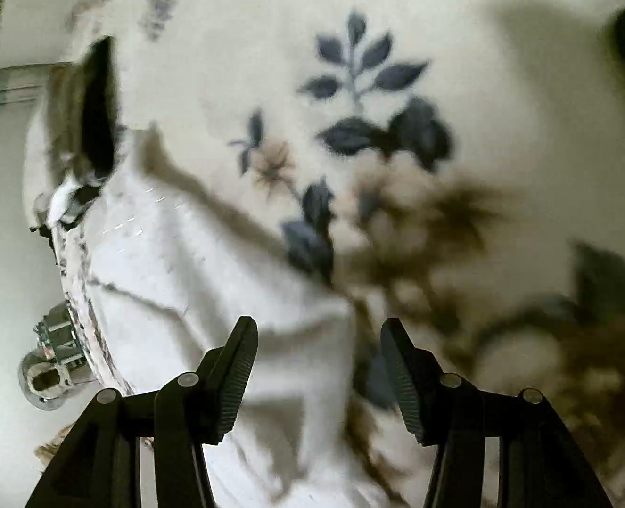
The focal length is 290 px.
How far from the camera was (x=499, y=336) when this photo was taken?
119 millimetres

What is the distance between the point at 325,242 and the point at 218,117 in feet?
0.407

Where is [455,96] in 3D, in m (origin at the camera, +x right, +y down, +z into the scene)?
(0.064, -0.070, 0.107)

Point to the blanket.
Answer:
(368, 85)

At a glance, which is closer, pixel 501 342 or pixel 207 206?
pixel 501 342

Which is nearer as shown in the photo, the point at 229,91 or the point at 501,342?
the point at 501,342

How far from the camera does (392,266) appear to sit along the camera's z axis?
0.145m

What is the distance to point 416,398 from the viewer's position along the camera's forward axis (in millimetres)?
71

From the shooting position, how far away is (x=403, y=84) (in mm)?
119

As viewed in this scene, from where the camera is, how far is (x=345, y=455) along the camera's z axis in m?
0.177

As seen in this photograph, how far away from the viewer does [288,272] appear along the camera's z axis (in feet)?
0.599

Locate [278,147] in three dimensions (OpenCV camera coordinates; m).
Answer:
(-0.021, -0.064, 0.169)

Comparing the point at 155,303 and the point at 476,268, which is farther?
the point at 155,303

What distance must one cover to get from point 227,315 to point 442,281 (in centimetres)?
15.2

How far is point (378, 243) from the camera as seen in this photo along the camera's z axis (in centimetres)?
14.7

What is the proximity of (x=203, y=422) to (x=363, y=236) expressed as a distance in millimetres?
116

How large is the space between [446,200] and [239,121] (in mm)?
141

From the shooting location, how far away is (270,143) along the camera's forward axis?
0.171 m
